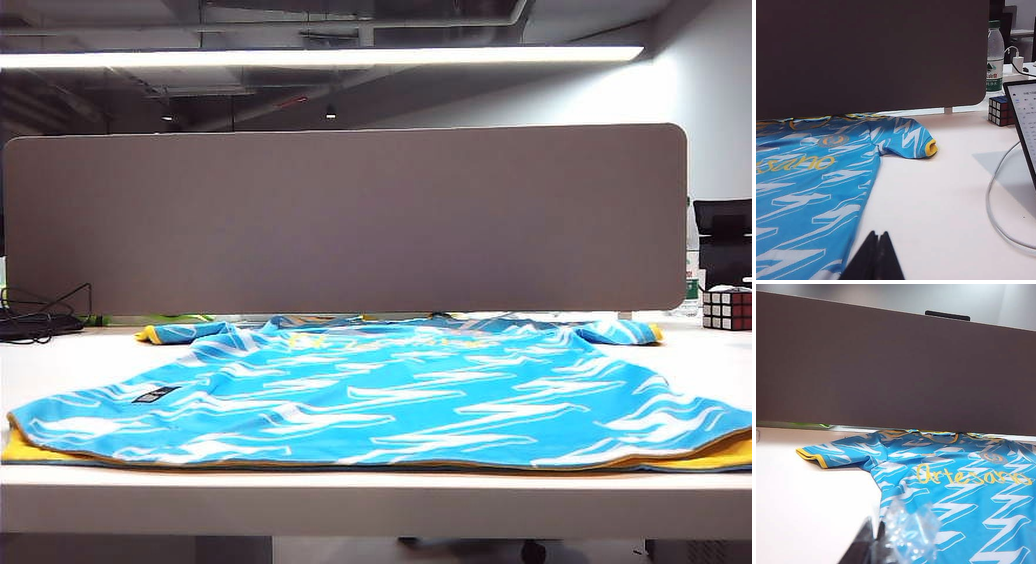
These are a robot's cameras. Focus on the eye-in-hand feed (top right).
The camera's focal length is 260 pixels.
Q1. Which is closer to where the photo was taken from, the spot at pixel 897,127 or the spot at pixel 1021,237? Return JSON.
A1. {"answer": "spot at pixel 1021,237"}

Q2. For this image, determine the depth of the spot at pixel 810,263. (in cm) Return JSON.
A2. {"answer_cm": 32}

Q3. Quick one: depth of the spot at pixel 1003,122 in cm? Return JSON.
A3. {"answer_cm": 65}

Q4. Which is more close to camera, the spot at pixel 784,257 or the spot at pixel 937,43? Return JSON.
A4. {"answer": "spot at pixel 784,257"}

